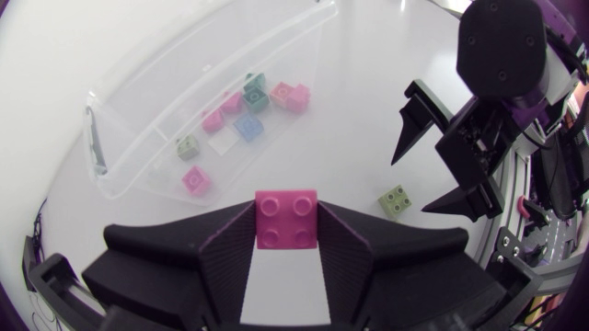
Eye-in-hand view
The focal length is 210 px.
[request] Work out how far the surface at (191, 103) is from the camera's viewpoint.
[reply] 0.13 m
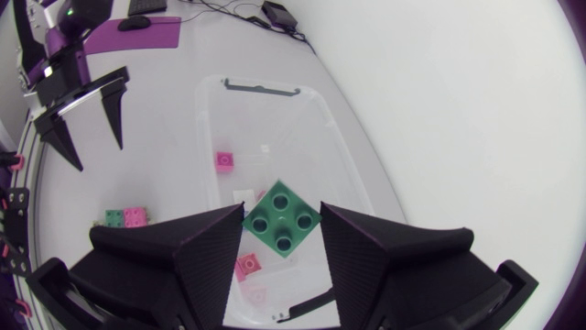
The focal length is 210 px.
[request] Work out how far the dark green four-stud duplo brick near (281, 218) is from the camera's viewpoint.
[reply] 0.12 m
